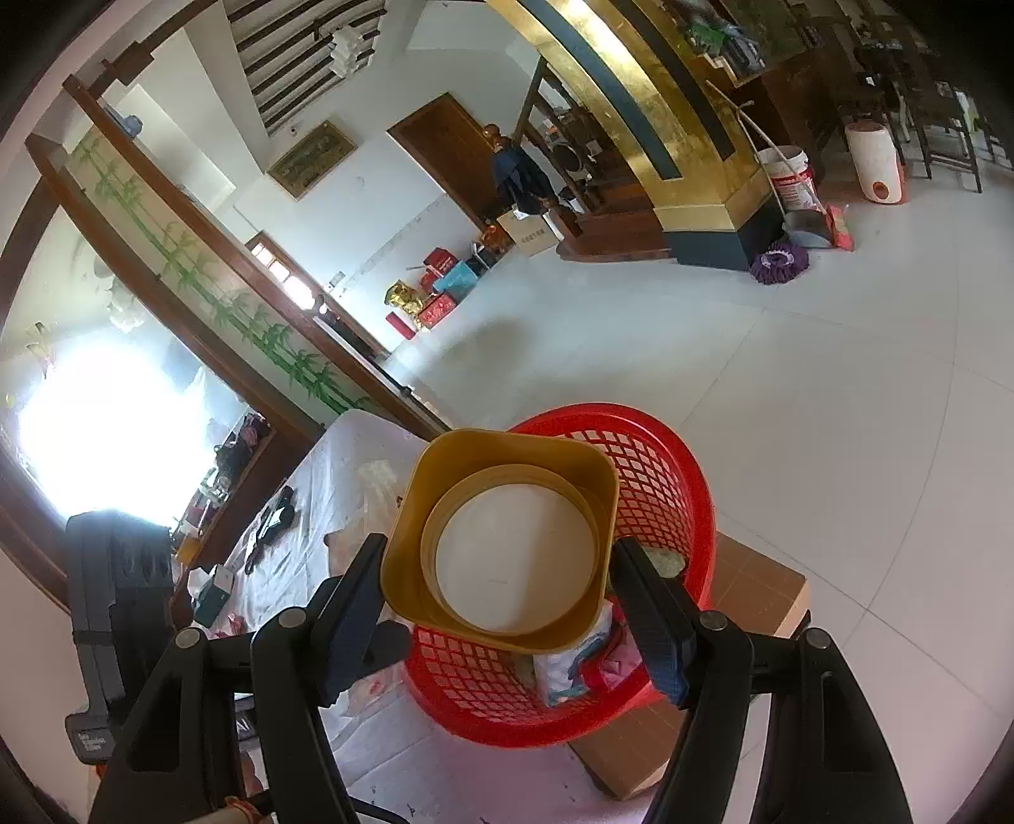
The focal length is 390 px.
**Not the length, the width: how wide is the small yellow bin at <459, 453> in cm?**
6.4 cm.

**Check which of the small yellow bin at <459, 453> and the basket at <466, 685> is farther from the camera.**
The basket.

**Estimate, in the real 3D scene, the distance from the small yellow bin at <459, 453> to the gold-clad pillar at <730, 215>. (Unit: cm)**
173.2 cm.

